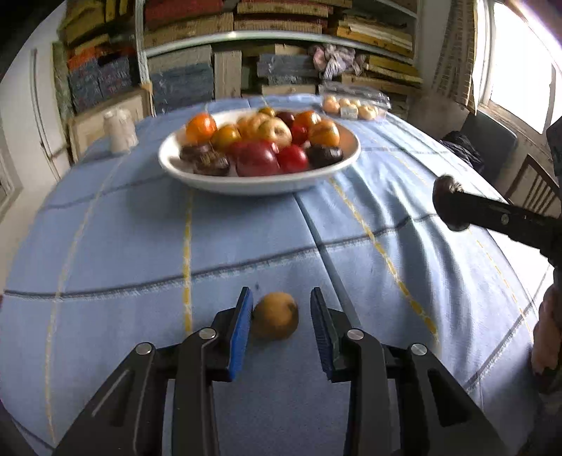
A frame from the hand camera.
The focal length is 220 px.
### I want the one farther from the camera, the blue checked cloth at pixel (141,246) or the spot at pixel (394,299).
The blue checked cloth at pixel (141,246) is further.

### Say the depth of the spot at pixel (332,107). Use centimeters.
43 cm, roughly.

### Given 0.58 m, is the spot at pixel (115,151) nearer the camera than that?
Yes

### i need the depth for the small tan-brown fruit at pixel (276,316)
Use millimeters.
109 mm or so.

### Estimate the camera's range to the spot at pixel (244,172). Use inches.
It's about 8 in away.

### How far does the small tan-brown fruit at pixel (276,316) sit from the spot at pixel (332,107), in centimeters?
Somewhere around 49 cm.

